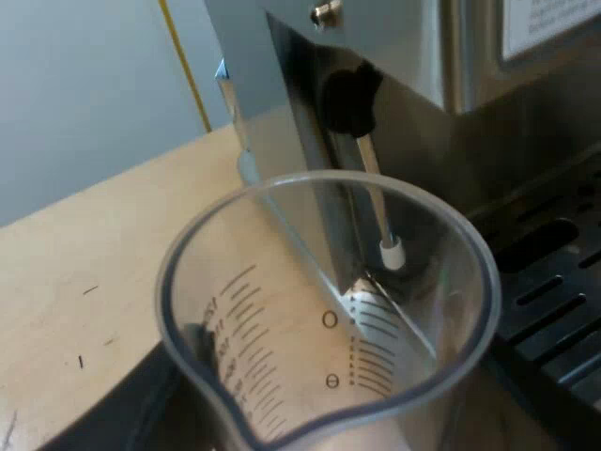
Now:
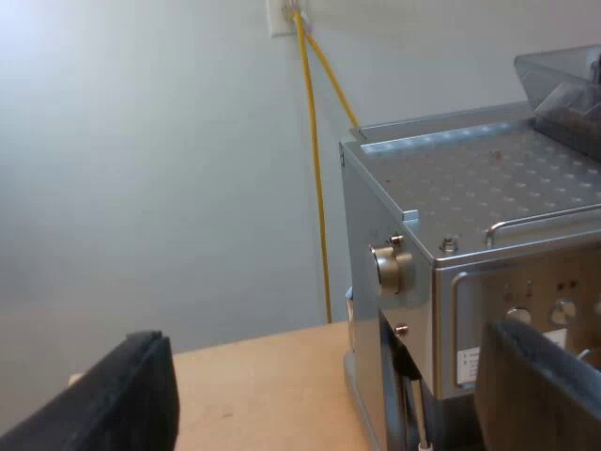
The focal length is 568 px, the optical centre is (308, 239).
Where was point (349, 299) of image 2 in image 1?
[224, 78]
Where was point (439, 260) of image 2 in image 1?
out of view
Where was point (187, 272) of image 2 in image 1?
[10, 130]
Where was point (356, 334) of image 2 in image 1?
[243, 112]
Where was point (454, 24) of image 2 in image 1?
out of view
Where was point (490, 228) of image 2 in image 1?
out of view
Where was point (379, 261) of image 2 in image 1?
out of view
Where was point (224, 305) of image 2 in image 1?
[78, 162]
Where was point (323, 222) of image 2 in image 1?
[171, 20]
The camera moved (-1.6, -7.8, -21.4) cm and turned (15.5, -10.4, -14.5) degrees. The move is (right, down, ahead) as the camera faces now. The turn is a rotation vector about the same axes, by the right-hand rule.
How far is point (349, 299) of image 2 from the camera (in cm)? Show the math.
Match in image 1: (224, 78)
Lens distortion: small
Corrected for the turn = (224, 78) rotated by (-15.5, 10.4, 14.5) degrees = (351, 233)
Disparity in y = 233 - 299 = -66 px
Pixels from centre = 233 - 239 = -6 px
Depth = (focal length * move down - pixels from centre * move ahead) / disparity = (568 * (-7.8) - (-6) * (-21.4)) / (-66) = (-4430.4 - 128.4) / (-66) = -4558.8 / (-66) = 69.1 cm
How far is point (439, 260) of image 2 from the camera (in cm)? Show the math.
Match in image 1: out of view, so can't triangulate
Depth by eye ≈ 30.8 cm
